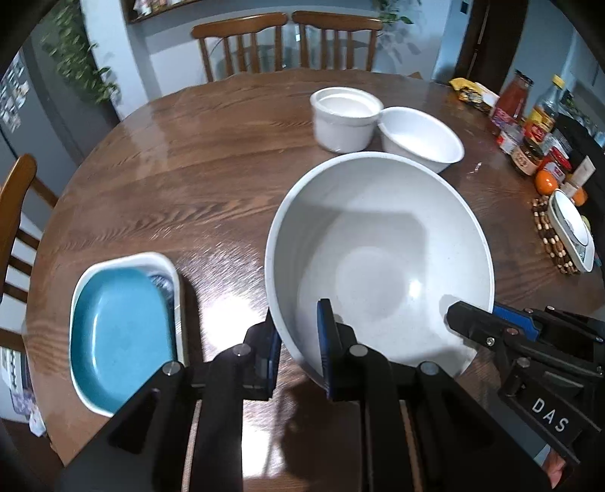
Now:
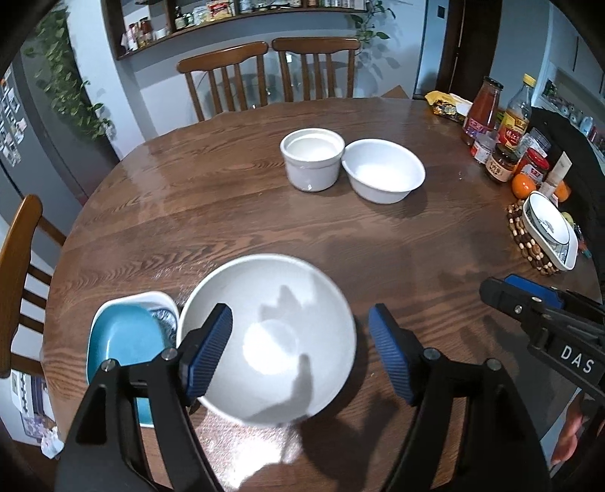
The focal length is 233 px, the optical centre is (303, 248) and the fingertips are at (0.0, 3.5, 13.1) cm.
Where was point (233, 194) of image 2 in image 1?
[249, 150]
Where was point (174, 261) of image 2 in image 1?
[176, 220]
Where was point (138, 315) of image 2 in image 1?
[131, 281]
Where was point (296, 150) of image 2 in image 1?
[329, 105]
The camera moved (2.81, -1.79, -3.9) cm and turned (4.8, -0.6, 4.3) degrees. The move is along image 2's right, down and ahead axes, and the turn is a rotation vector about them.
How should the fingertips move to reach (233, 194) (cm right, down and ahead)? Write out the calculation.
Match in image 1: (249, 150)
Lens distortion: too large to triangulate
Depth ~ 32.1 cm
Right of the camera ~ -10.2 cm
Down from the camera ~ -7.8 cm
Offset = (right, down, depth) - fingertips = (-10.2, -7.8, 32.1) - (0.0, 3.5, 13.1) = (-10.2, -11.3, 19.0) cm
Between the fingers? no
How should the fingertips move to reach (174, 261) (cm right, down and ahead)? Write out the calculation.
Match in image 1: (176, 220)
Lens distortion: too large to triangulate
Depth ~ 26.1 cm
Right of the camera ~ -16.2 cm
Down from the camera ~ 1.7 cm
Offset = (right, down, depth) - fingertips = (-16.2, 1.7, 26.1) - (0.0, 3.5, 13.1) = (-16.2, -1.8, 13.0) cm
Between the fingers? no
